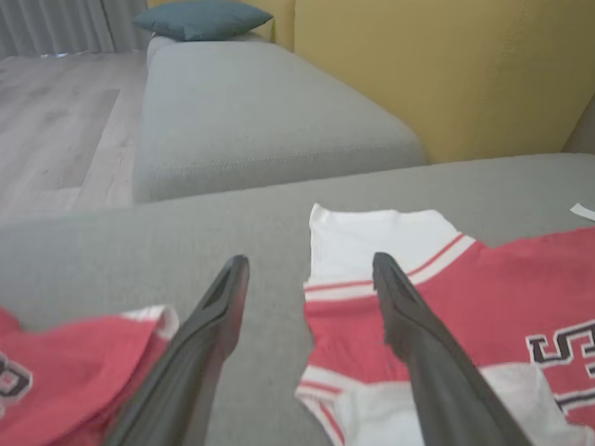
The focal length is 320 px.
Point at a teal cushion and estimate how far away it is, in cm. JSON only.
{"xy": [201, 17], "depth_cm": 132.0}
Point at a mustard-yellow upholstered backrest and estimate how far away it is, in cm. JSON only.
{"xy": [443, 69], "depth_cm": 61.6}
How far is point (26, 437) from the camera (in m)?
0.129
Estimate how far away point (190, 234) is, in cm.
30.0
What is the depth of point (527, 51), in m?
0.507
